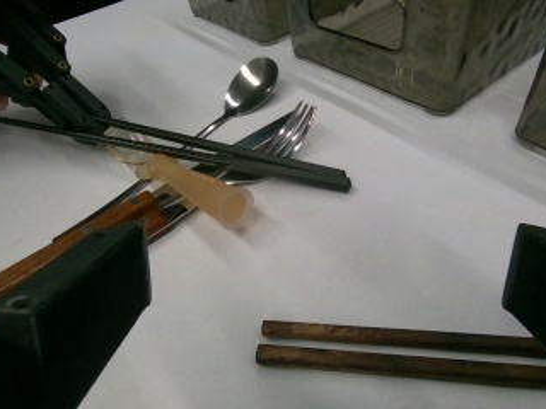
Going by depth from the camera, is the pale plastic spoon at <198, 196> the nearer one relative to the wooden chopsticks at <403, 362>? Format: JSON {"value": false}
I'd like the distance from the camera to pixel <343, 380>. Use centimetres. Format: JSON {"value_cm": 13.0}
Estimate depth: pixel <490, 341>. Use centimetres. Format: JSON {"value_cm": 12.7}
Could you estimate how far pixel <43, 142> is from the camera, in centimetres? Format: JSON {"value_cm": 28.6}
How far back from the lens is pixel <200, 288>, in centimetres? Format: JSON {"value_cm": 16.8}
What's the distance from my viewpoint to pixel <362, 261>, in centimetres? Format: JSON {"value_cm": 16.2}
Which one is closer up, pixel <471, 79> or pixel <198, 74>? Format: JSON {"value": "pixel <471, 79>"}
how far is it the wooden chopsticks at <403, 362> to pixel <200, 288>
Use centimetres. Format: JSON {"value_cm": 9.0}
